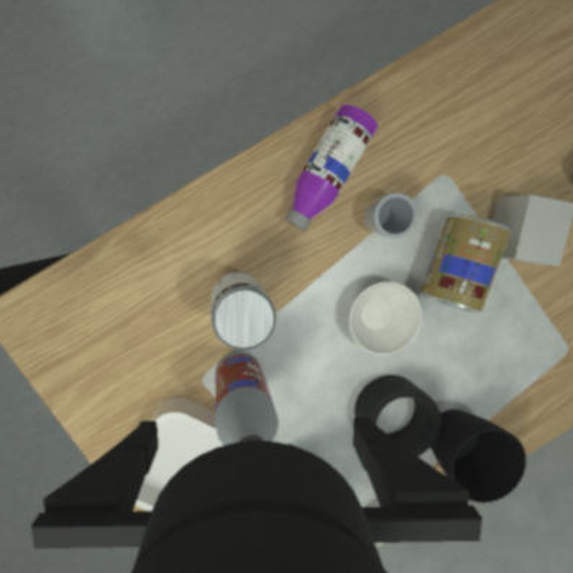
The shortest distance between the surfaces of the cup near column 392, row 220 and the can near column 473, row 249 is 4.7 centimeters.
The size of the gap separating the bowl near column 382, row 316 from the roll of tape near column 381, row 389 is 4.2 centimeters.
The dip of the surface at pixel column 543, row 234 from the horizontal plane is 0°.
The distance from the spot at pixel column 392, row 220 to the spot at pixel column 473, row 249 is 10.2 centimeters.
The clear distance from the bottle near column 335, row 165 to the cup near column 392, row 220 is 4.4 centimeters.
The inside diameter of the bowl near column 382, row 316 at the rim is 9.1 centimeters.
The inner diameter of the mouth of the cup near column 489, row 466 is 9.6 centimeters.
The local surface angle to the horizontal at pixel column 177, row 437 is 0°.
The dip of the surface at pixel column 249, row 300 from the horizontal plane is 0°.
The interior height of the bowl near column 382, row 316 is 2.8 centimeters.
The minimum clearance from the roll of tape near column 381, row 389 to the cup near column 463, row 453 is 0.9 centimeters.
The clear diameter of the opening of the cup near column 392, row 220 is 4.4 centimeters.
